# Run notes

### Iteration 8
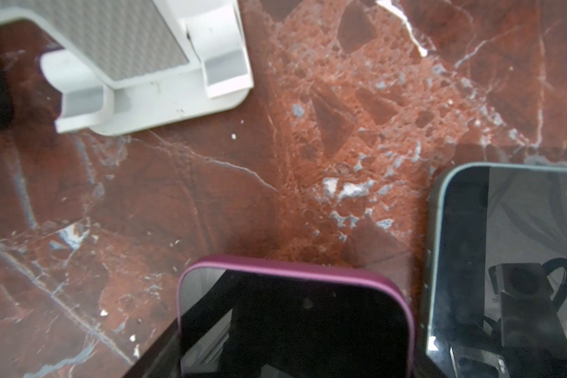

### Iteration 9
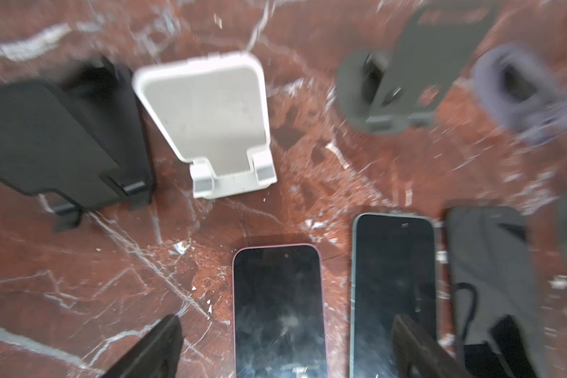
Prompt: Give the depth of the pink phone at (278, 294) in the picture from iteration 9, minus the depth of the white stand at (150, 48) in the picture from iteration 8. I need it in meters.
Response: 0.12 m

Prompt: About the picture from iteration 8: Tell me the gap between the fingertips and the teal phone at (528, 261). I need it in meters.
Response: approximately 0.09 m

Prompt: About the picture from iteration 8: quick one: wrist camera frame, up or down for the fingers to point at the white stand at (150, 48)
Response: up

